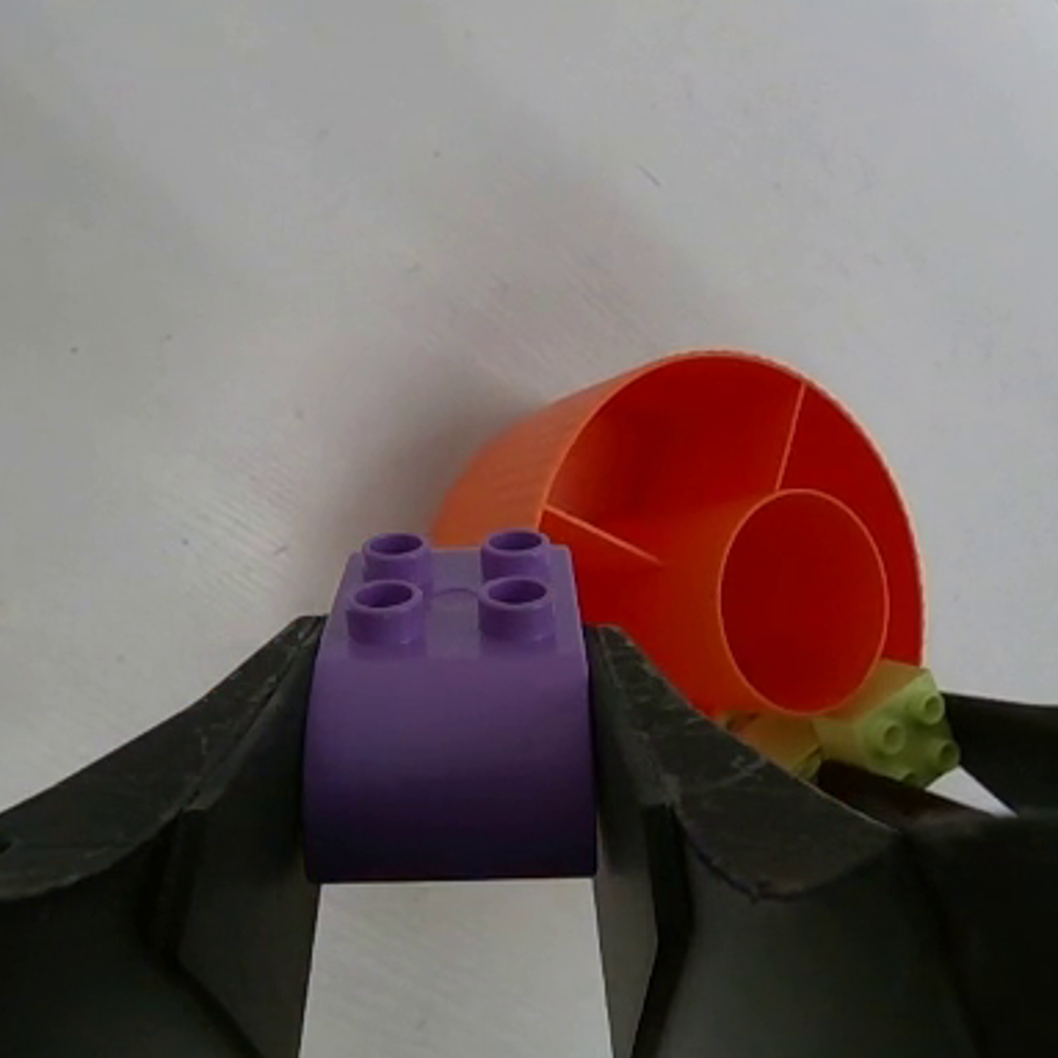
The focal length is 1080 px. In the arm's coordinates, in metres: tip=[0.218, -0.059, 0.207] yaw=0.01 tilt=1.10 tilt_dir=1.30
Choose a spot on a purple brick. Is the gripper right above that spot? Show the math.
Purple brick: pixel (448, 738)
Spot straight below the gripper: (454, 644)
Error right in the picture: about -0.015 m
Error up in the picture: about -0.011 m
Picture right, in the arm's axes = (cos(yaw), sin(yaw)) = (cos(0.01), sin(0.01)) = (1.000, 0.010)
Picture up, in the arm's axes = (-sin(yaw), cos(yaw)) = (-0.010, 1.000)
Move = error right * picture right + error up * picture up = -0.015 * (1.000, 0.010) + (-0.011) * (-0.010, 1.000) = (-0.015, -0.011) m
New position = tip + move = (0.218, -0.059) + (-0.015, -0.011) = (0.203, -0.070) m
Length of the move = sqrt((-0.015)^2 + (-0.011)^2) = 0.019 m
Lined up (within 0.02 m)? 0.019 < 0.02, so yes
